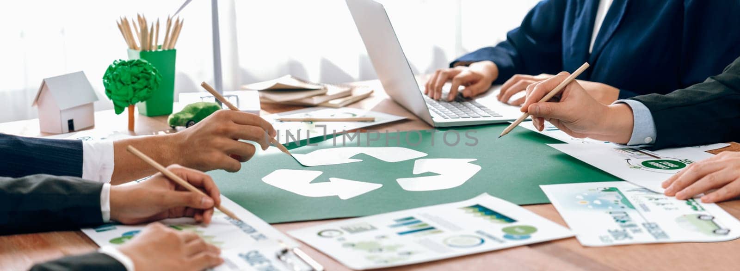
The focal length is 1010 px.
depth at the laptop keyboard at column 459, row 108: 6.1 feet
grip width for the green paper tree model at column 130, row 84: 0.3 feet
